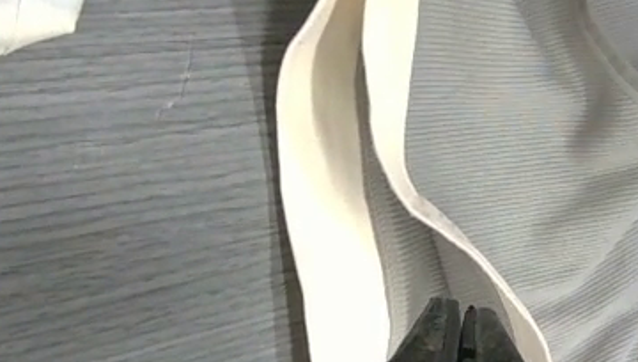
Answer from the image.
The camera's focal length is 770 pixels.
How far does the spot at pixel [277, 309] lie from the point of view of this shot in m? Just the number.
0.223
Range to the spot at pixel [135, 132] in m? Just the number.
0.207
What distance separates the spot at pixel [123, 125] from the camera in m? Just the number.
0.206
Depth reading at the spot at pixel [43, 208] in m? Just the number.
0.200
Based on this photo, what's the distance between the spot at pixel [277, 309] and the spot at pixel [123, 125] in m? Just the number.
0.065
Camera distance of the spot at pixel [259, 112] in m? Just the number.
0.219
